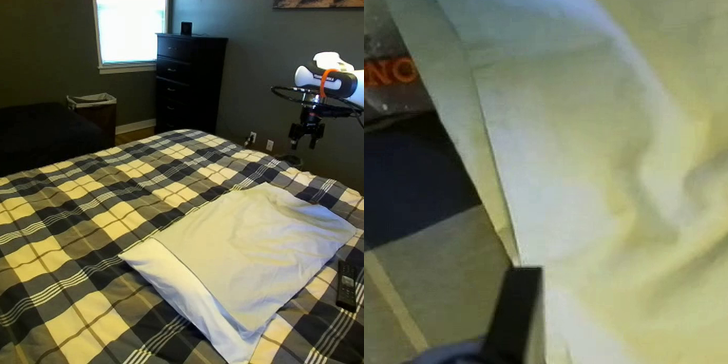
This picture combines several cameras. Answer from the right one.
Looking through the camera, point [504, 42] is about 410 millimeters away.
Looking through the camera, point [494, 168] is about 427 millimeters away.
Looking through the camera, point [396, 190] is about 431 millimeters away.
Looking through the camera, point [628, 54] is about 404 millimeters away.
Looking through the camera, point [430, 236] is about 437 millimeters away.
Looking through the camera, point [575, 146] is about 421 millimeters away.
